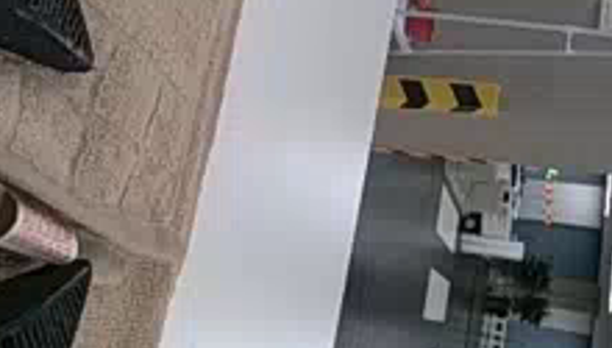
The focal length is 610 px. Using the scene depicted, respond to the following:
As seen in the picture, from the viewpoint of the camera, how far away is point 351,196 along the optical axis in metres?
0.544

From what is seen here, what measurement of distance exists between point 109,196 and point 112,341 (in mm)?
58

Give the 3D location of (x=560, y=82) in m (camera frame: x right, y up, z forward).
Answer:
(0.871, 0.316, 2.057)

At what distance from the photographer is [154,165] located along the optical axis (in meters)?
0.234

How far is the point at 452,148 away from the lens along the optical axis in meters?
2.749

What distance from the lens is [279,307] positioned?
1.378 ft

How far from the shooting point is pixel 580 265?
1361.8 centimetres

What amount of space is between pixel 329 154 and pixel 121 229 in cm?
27.5

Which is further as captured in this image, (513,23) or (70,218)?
(513,23)

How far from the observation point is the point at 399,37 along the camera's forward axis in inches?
82.64

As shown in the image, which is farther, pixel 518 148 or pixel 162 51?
pixel 518 148

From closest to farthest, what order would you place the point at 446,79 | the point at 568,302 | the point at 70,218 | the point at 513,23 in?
the point at 70,218
the point at 513,23
the point at 446,79
the point at 568,302

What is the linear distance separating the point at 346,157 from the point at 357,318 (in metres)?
3.781

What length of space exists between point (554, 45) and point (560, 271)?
12922mm

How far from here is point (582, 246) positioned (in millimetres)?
13652

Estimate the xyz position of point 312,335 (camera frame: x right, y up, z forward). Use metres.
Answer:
(0.005, -0.130, 0.489)

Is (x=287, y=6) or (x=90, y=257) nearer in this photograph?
(x=90, y=257)

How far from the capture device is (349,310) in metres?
3.939

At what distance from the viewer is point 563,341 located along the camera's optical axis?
1355.1 centimetres

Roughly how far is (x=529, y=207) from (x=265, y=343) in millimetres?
14317

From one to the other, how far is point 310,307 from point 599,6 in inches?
79.07

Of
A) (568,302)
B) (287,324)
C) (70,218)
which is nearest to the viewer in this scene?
(70,218)

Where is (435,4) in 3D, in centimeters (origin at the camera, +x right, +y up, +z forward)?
(49.0, 64.5, 227.7)
